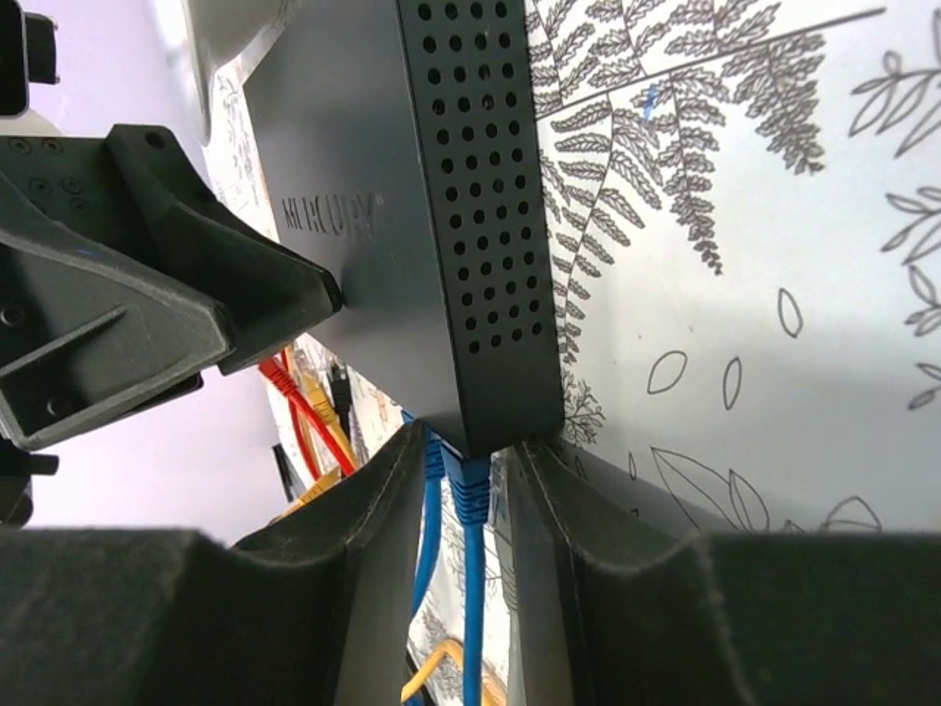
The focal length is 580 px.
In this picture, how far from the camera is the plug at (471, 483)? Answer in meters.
About 0.149 metres

